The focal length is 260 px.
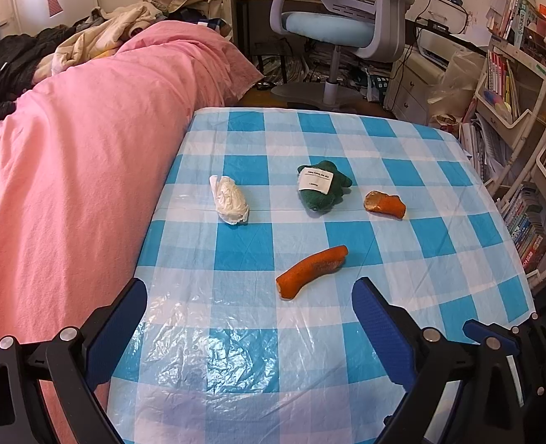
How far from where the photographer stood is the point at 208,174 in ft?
0.998

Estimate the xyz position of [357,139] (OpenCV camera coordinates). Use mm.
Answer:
(134, -126, 371)

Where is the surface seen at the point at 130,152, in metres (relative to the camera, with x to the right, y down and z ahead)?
(-0.171, -0.083, 0.267)

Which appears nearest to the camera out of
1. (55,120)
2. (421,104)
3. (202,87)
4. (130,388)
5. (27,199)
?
(130,388)

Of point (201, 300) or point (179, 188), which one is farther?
point (179, 188)

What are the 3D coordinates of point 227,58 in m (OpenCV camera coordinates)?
(-0.117, -0.446, 0.592)

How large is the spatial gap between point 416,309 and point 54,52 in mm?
1059

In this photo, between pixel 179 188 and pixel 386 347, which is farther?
pixel 179 188

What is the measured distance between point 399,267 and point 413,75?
3.846ft

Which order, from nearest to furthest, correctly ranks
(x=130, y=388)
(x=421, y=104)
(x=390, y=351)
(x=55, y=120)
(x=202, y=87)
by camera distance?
(x=390, y=351)
(x=130, y=388)
(x=55, y=120)
(x=202, y=87)
(x=421, y=104)

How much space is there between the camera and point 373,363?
18.5 cm

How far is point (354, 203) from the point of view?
294 mm

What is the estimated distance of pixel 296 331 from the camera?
20.2 cm

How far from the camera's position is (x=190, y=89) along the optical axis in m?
0.405

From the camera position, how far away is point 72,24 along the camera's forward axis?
0.681 m

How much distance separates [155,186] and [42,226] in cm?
14.2

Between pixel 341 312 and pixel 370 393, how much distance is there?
0.262 feet

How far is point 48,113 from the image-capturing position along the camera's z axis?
29.9 centimetres

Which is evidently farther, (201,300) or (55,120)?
(55,120)

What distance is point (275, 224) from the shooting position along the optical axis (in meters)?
0.269

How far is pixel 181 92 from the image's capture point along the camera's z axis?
38.3cm

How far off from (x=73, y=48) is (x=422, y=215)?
36.39 inches

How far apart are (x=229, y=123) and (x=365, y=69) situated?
1331 mm
